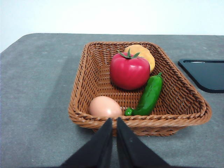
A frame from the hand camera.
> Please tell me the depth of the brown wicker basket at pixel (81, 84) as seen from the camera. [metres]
Approx. 0.263 metres.
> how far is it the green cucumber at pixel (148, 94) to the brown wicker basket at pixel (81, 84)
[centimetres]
Approx. 12.2 centimetres.
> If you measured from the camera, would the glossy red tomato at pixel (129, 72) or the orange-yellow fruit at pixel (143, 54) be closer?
The glossy red tomato.
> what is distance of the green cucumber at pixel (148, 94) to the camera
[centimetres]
Approx. 28.8 centimetres.
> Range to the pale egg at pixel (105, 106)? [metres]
Approx. 0.247 metres.
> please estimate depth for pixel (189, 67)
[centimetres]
Approx. 44.6 centimetres.
